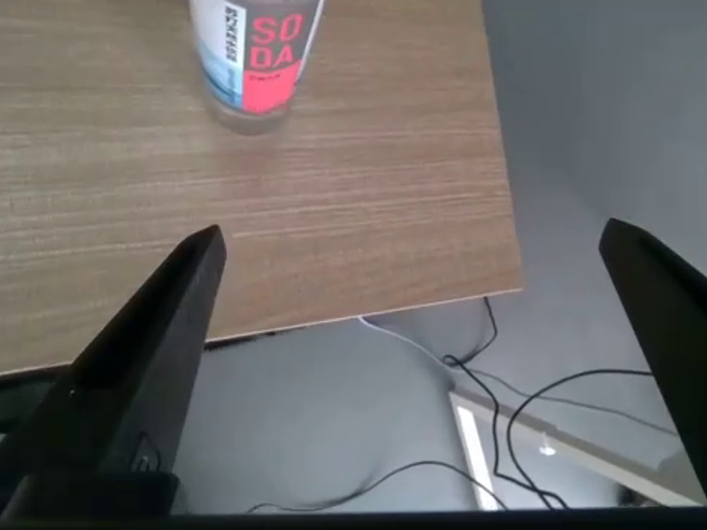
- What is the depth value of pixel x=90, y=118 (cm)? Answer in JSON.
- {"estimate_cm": 29.6}
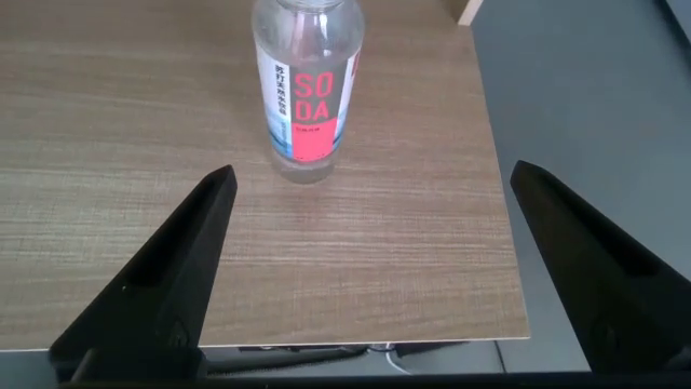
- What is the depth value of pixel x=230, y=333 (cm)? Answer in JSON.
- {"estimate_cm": 25.5}
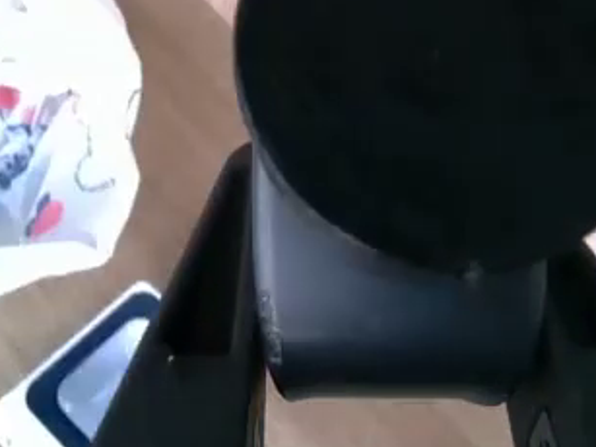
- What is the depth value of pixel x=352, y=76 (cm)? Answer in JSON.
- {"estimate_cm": 5.9}
